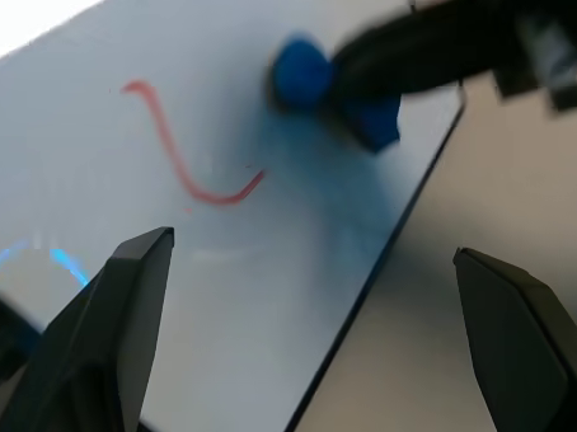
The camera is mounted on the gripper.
straight-line distance the eraser @ x=305, y=70 to the spot at pixel x=51, y=104 = 113 millimeters
straight-line distance the spot at pixel x=54, y=413 to the spot at pixel x=488, y=14 = 207 millimeters
straight-line distance the spot at pixel x=23, y=205 to the spot at pixel x=97, y=61 = 56 millimeters
straight-line distance the spot at pixel x=62, y=193 to the spot at pixel x=113, y=22 = 64 millimeters
the spot at pixel x=54, y=413 or the eraser @ x=305, y=70 farther away = The eraser @ x=305, y=70
closer: the spot at pixel x=488, y=14 or the spot at pixel x=62, y=193 = The spot at pixel x=62, y=193
the spot at pixel x=23, y=205 depth from viewpoint = 148 millimeters
lens-to-spot at pixel x=97, y=61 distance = 170 millimeters
